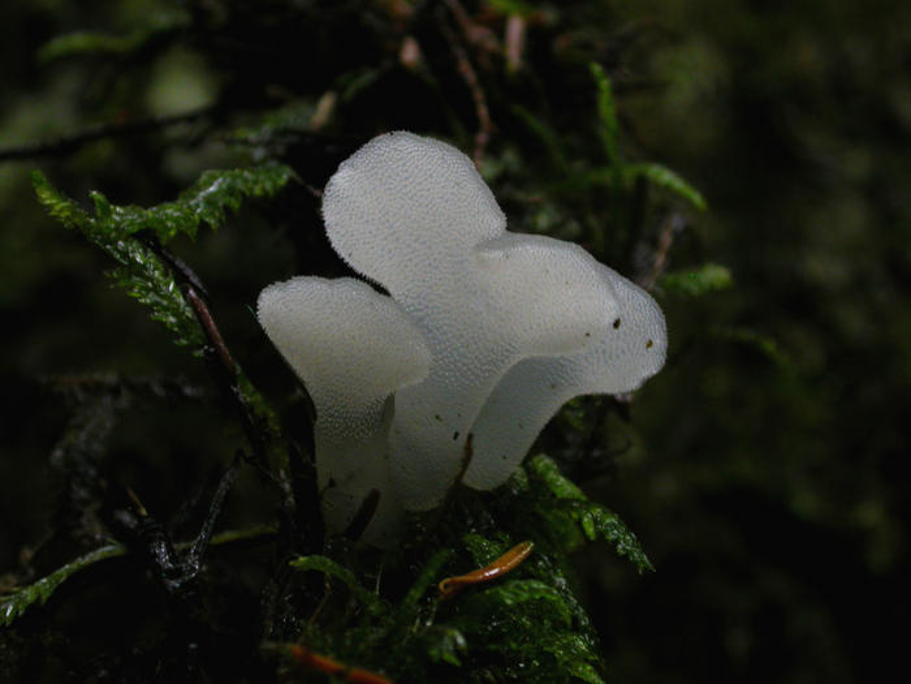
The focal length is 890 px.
If you stretched a string from the white mushroom at (x=447, y=332) straight to the mushroom cap at (x=349, y=386), how long would it be? Give it in cm. Answer: Measured point to point, the white mushroom at (x=447, y=332) and the mushroom cap at (x=349, y=386) are 1.1 cm apart.
For my depth test, please say which of the point at (x=69, y=500) and the mushroom cap at (x=349, y=386) is the farther object. Answer: Looking at the point at (x=69, y=500) and the mushroom cap at (x=349, y=386), the one further back is the point at (x=69, y=500).
So how far away from us is the white mushroom at (x=447, y=332) in this picture? Give it in cm. Answer: By my estimate, the white mushroom at (x=447, y=332) is 8.9 cm from the camera.
How far away from the viewer does the point at (x=372, y=450) sit? Give it in cm. Answer: The camera sees the point at (x=372, y=450) at a depth of 9.3 cm.
Range to the point at (x=267, y=373)? Give it in cm. Answer: The point at (x=267, y=373) lies at roughly 11.3 cm from the camera.
More than 5 cm between the camera and the point at (x=479, y=265)? (Y/N) Answer: Y
